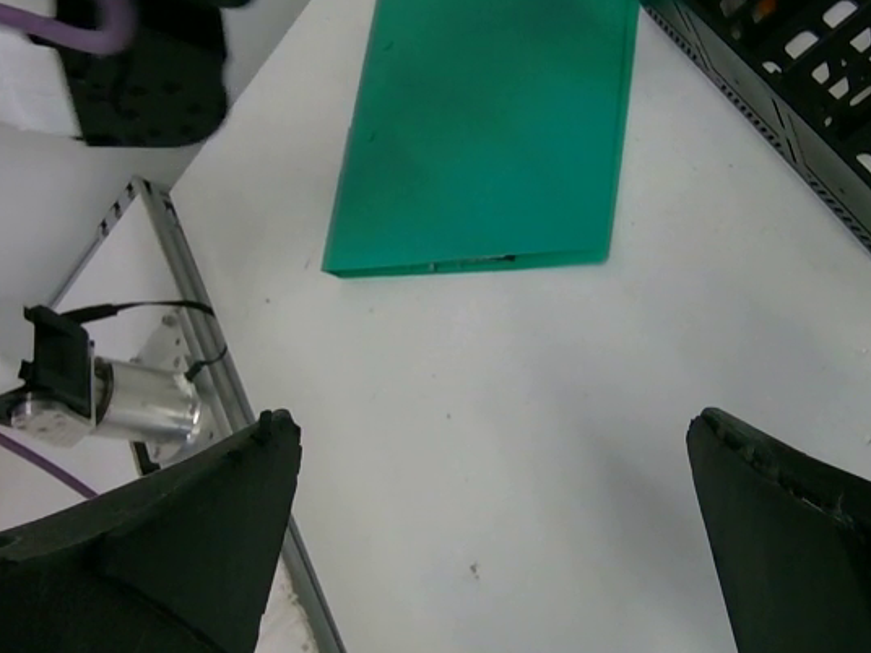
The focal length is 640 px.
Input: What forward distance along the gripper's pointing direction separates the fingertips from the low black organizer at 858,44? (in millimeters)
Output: 247 mm
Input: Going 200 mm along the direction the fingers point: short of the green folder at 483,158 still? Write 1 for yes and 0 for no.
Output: 1
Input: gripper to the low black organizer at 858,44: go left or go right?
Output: Right
